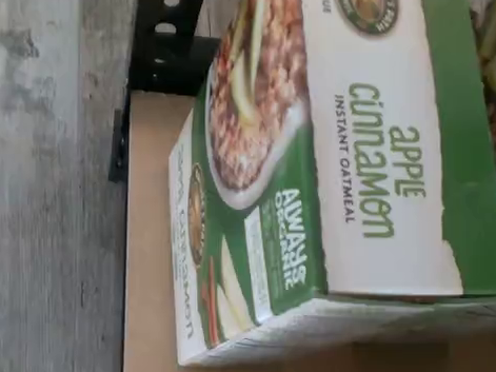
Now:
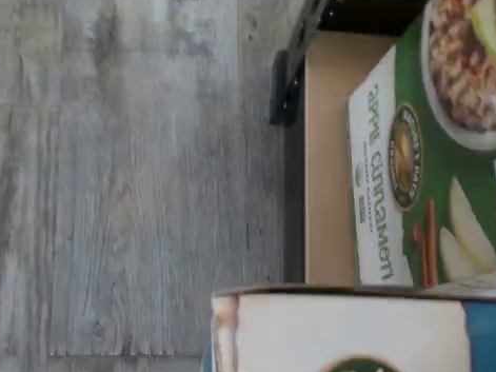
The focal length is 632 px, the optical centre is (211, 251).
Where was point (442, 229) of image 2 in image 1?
[218, 286]
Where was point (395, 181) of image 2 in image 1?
[192, 239]
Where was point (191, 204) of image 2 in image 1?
[21, 263]
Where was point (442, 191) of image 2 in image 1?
[217, 248]
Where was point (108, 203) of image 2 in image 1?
out of view
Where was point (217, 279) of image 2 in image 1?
[47, 339]
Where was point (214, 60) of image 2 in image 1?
[52, 117]
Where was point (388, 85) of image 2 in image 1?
[188, 145]
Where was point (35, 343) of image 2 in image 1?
out of view
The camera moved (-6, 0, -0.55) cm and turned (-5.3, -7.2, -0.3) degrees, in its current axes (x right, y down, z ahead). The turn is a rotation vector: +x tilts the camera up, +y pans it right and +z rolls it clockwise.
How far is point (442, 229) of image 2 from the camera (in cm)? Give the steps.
Same point in image 1: (218, 286)
Lens distortion: small
Corrected for the turn = (218, 286) rotated by (5.3, 7.2, 0.3) degrees = (298, 228)
Shift in x = 298 - 442 = -144 px
Pixels from centre = 298 - 211 = 87 px
Depth = (focal length * move right - pixels from centre * move ahead) / shift = (632 * (-6) - 87 * (-0.55)) / (-144) = (-3792 - (-47.85)) / (-144) = -3744.15 / (-144) = 26.0 cm
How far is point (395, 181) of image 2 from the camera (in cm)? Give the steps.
Same point in image 1: (192, 239)
Lens distortion: small
Corrected for the turn = (192, 239) rotated by (5.3, 7.2, 0.3) degrees = (272, 180)
Shift in x = 272 - 395 = -123 px
Pixels from centre = 272 - 211 = 61 px
Depth = (focal length * move right - pixels from centre * move ahead) / shift = (632 * (-6) - 61 * (-0.55)) / (-123) = (-3792 - (-33.55)) / (-123) = -3758.45 / (-123) = 30.6 cm
